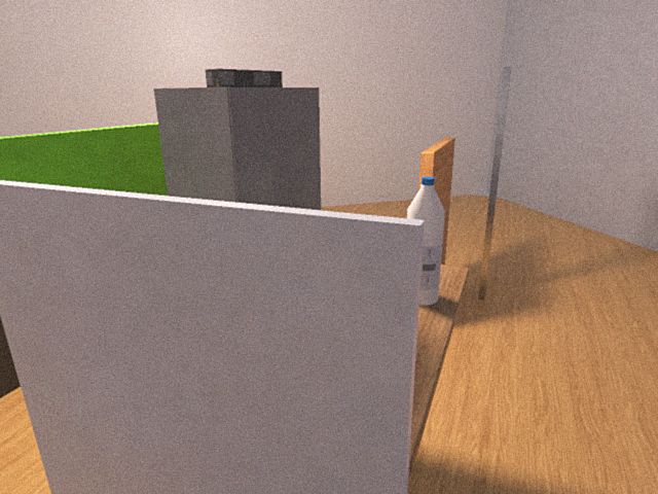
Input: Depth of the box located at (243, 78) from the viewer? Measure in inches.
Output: 37.5 inches
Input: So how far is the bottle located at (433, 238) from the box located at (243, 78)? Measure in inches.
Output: 22.0 inches
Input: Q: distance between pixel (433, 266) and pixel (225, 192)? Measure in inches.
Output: 20.4 inches
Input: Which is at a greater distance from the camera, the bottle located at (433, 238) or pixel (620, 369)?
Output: pixel (620, 369)
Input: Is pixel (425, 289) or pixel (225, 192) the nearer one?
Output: pixel (225, 192)
